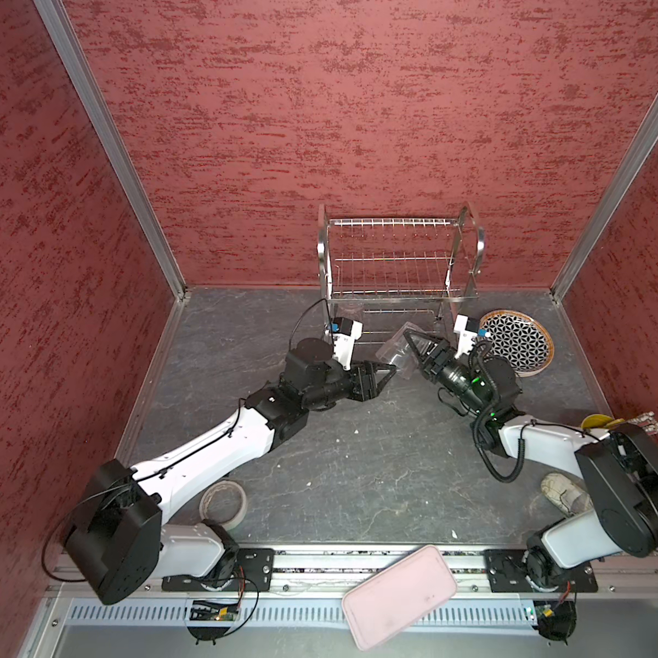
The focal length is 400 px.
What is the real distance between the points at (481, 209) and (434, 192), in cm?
13.9
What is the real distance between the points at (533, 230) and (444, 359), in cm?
60.0
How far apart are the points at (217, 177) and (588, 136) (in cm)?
87.5
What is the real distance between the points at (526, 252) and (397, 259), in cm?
47.5
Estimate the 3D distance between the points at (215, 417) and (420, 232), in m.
0.725
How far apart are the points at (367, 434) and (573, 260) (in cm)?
79.0
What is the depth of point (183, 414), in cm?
96.6
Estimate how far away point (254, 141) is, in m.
0.905
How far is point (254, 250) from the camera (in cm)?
115.2
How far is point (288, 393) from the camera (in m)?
0.623
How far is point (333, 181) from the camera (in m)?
0.984
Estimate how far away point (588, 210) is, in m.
1.055
